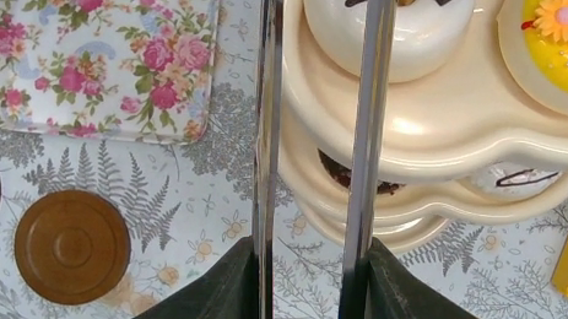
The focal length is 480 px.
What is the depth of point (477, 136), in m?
0.191
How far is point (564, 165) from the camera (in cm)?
19.0
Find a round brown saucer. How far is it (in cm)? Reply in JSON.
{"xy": [72, 243], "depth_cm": 45.7}
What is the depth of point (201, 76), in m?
0.455
